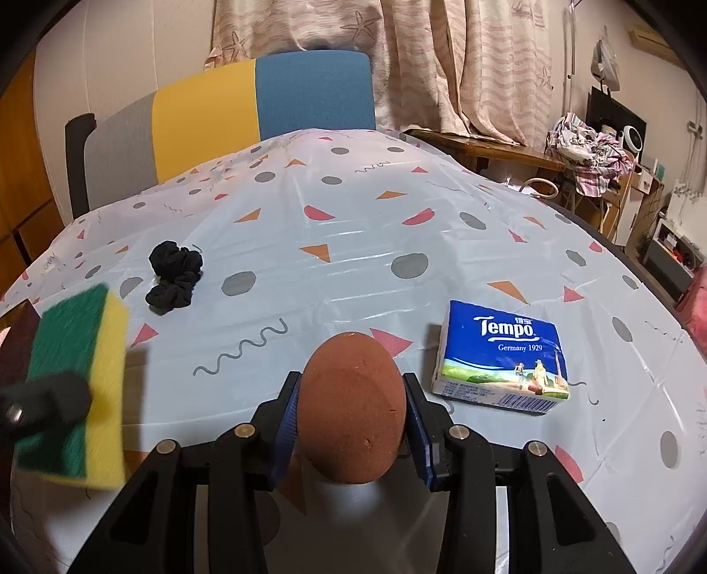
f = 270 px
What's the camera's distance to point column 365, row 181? 0.345 m
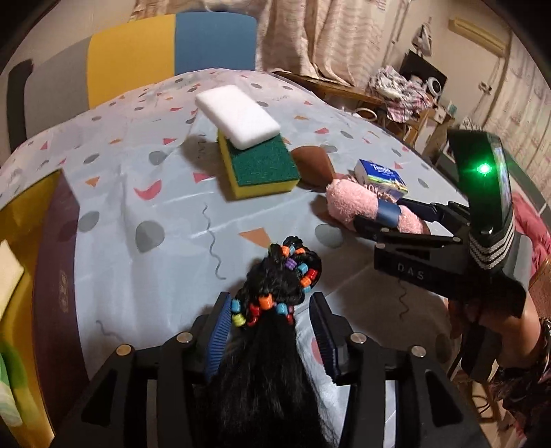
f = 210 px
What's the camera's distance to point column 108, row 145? 0.261 m
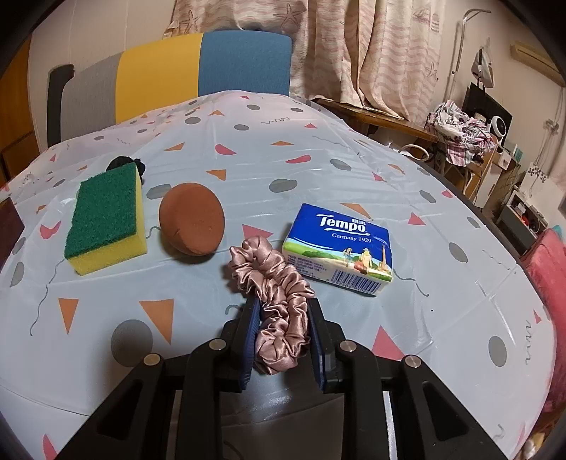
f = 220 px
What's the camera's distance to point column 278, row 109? 0.429 m
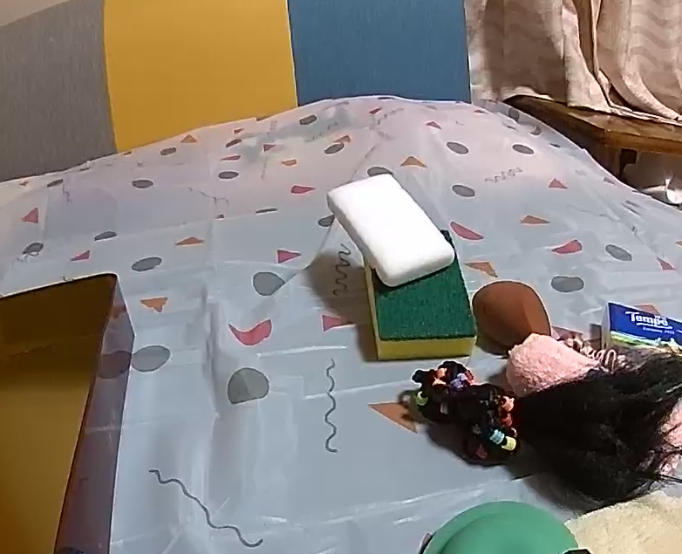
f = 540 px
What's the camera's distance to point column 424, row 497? 0.264 m
